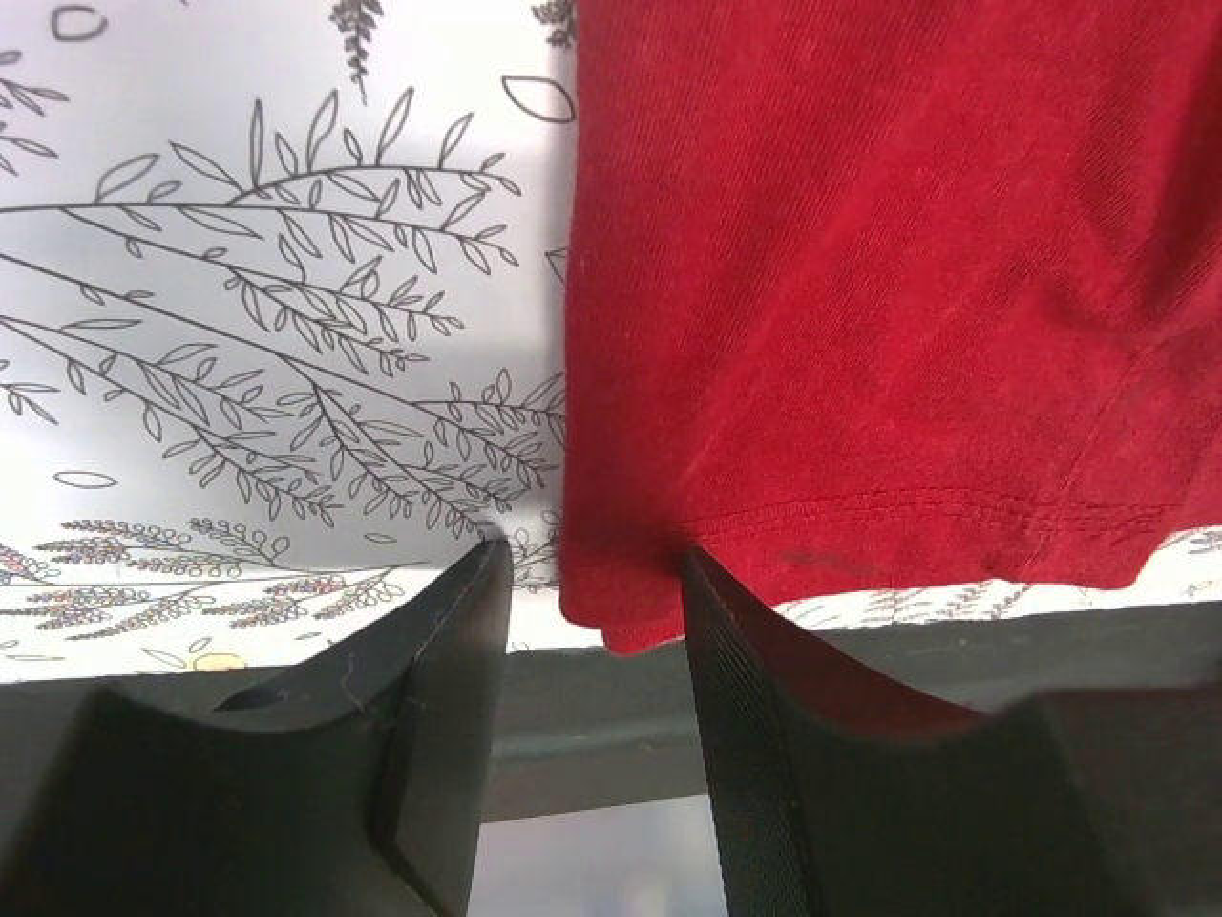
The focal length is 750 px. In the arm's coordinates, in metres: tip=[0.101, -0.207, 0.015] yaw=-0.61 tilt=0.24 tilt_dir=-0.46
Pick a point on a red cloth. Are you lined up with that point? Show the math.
Red cloth: at (892, 316)
Spot straight below the gripper: (589, 556)
Offset right in the picture ≈ 0.050 m
Offset up in the picture ≈ 0.051 m
Picture right, in the arm's axes = (cos(yaw), sin(yaw)) = (cos(-0.61), sin(-0.61)) = (0.820, -0.573)
Picture up, in the arm's axes = (-sin(yaw), cos(yaw)) = (0.573, 0.820)
Move = offset right × picture right + offset up × picture up = 0.050 × (0.820, -0.573) + 0.051 × (0.573, 0.820) = (0.070, 0.013) m
New position = tip + move = (0.101, -0.207) + (0.070, 0.013) = (0.171, -0.194) m
Distance to move = √(0.070² + 0.013²) = 0.071 m
Lined up (within 0.02 m)? 0.071 ≥ 0.02, so no
